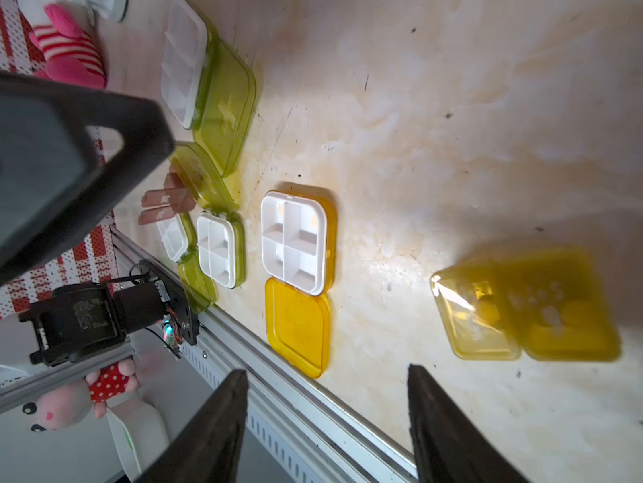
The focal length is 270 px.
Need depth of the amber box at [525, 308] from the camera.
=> 10.5 centimetres.
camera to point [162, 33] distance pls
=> 30.4 centimetres.
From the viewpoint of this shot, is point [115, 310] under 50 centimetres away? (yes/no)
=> Yes.
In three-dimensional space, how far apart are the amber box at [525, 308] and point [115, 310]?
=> 45.4 centimetres.
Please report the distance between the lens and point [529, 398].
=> 13.4 centimetres.
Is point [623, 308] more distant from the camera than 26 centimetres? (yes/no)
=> No.
